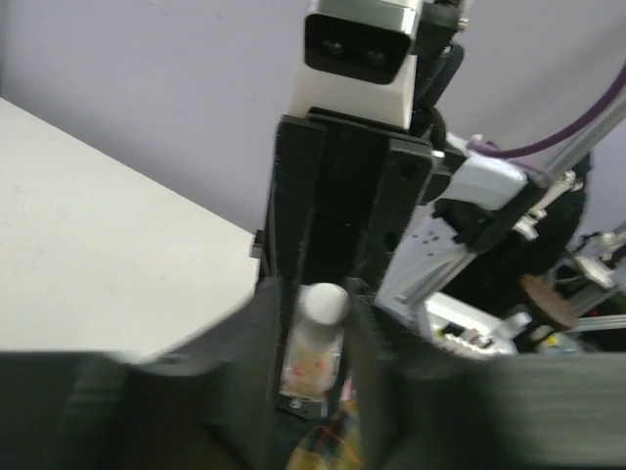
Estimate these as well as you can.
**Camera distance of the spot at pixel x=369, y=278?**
approximately 18.0 centimetres

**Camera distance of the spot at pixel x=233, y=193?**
approximately 83.7 centimetres

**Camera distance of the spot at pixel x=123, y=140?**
approximately 79.8 centimetres

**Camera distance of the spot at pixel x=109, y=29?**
approximately 68.5 centimetres

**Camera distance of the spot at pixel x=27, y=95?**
approximately 76.9 centimetres

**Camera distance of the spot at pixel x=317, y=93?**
approximately 18.0 centimetres

